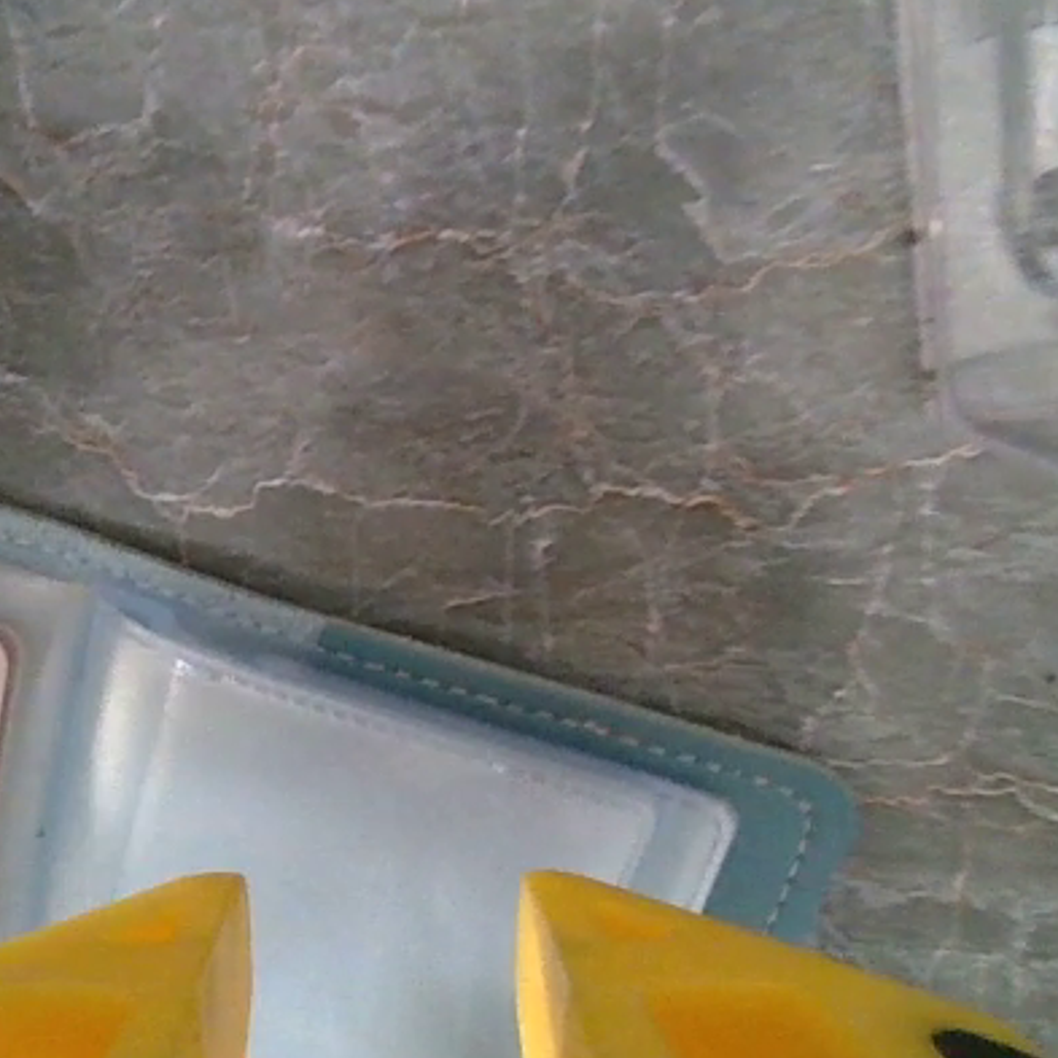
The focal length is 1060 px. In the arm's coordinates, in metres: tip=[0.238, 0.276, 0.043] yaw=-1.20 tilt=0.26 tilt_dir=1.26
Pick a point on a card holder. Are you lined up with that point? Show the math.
Card holder: pixel (192, 722)
Going straight down, the gripper lands at: (430, 775)
Offset right in the picture ≈ -0.028 m
Offset up in the picture ≈ 0.003 m
Picture right, in the arm's axes = (cos(yaw), sin(yaw)) = (cos(-1.20), sin(-1.20)) = (0.362, -0.932)
Picture up, in the arm's axes = (-sin(yaw), cos(yaw)) = (0.932, 0.362)
Move = offset right * picture right + offset up * picture up = -0.028 * (0.362, -0.932) + 0.003 * (0.932, 0.362) = (-0.007, 0.027) m
Target = tip + move = (0.238, 0.276) + (-0.007, 0.027) = (0.231, 0.303) m
Distance to move = sqrt((-0.007)^2 + 0.027^2) = 0.028 m
Lined up (within 0.02 m)? 0.028 >= 0.02, so no
